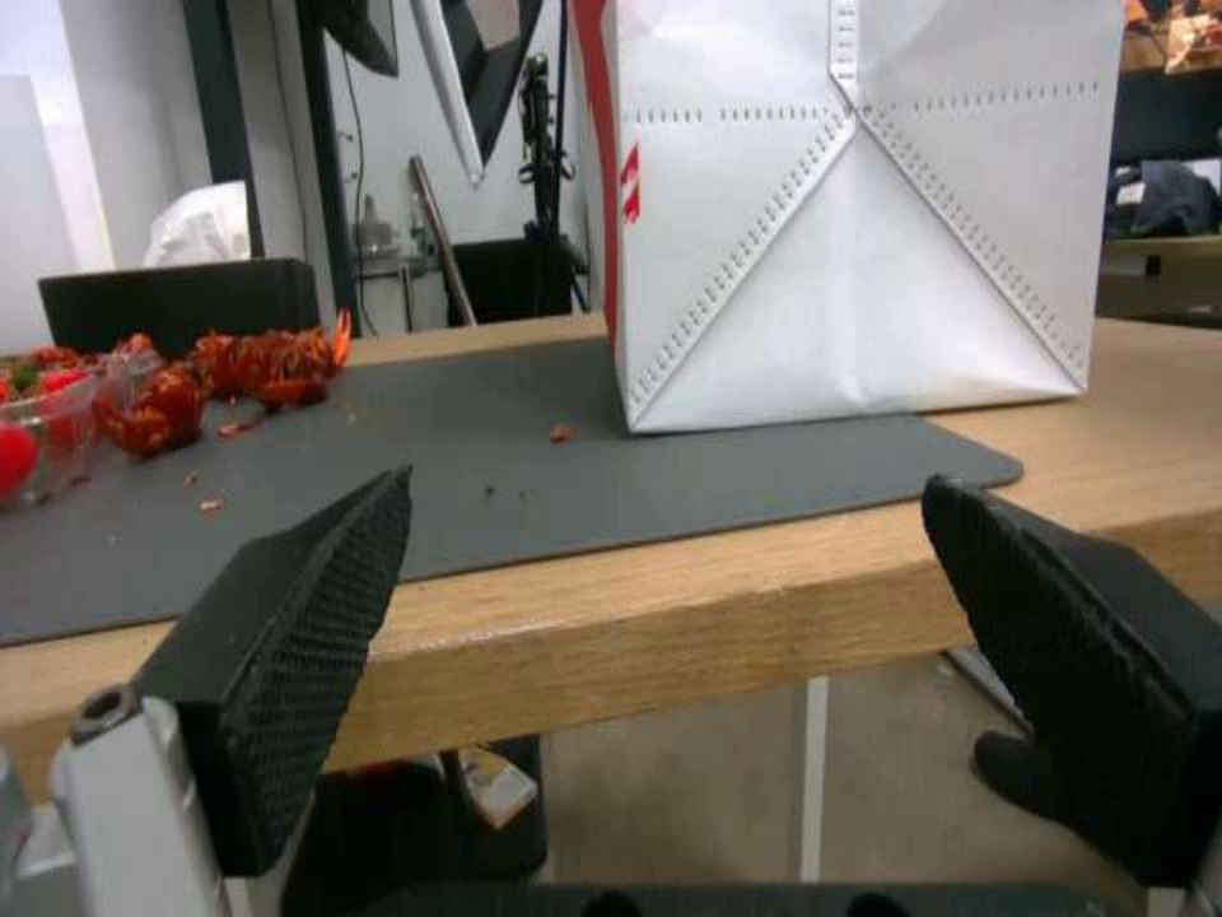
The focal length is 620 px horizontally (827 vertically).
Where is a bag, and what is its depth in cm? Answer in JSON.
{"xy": [866, 229], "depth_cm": 25.5}
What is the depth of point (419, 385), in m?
0.430
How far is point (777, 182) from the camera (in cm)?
25.0
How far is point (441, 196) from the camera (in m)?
2.733
